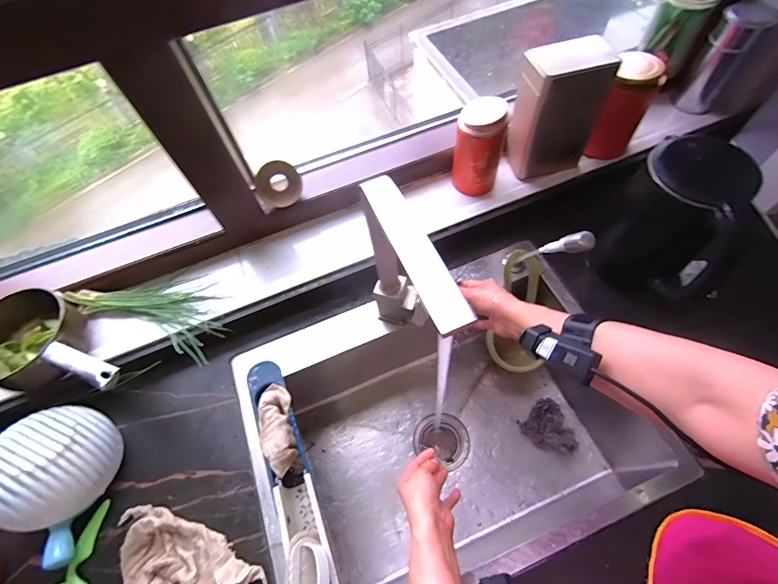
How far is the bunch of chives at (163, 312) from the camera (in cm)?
65.4
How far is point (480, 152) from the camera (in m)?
0.637
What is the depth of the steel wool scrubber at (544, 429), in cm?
73.1
